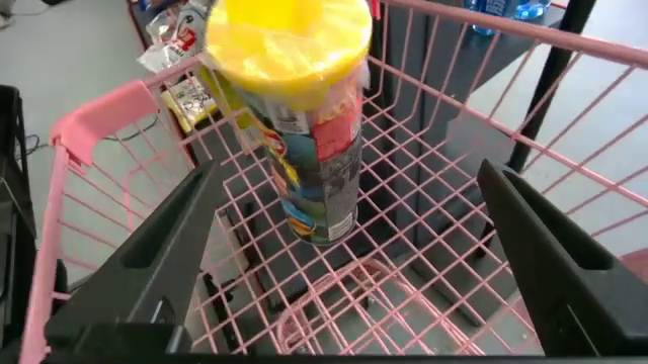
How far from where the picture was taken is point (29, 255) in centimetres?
40.5

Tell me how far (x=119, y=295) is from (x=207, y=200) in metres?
0.04

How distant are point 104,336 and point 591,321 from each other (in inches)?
3.74

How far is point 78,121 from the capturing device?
261mm

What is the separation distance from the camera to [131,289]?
0.228ft

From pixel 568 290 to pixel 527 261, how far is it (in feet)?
0.05

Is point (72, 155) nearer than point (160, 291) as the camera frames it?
No

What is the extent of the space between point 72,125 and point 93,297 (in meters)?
0.25

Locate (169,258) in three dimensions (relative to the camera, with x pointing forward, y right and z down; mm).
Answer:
(80, -37, 19)

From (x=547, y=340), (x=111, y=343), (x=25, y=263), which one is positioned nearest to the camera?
(x=111, y=343)

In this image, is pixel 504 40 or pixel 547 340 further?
pixel 504 40

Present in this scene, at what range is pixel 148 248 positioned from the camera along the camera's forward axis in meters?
0.08

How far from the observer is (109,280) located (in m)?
0.07

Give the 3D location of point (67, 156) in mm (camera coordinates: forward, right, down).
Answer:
(246, -191, -19)

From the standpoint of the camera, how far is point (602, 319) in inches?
2.52

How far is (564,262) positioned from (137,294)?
3.71 inches

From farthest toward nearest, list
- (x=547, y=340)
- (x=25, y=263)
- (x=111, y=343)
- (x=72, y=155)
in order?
(x=25, y=263)
(x=72, y=155)
(x=547, y=340)
(x=111, y=343)

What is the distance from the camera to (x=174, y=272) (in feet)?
0.27

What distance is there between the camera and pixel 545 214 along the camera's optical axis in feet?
0.30

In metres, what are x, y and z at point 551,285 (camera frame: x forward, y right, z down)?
(0.080, 0.055, 0.025)

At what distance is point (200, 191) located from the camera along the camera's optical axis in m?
0.10

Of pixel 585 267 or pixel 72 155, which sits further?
pixel 72 155
